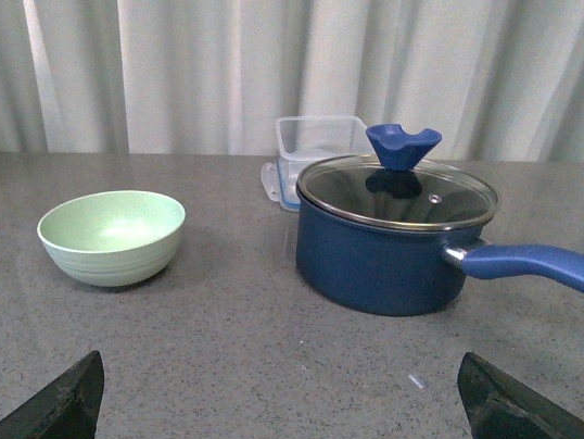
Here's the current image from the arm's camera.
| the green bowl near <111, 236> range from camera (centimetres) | 46.2 |
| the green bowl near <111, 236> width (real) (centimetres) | 12.2 |
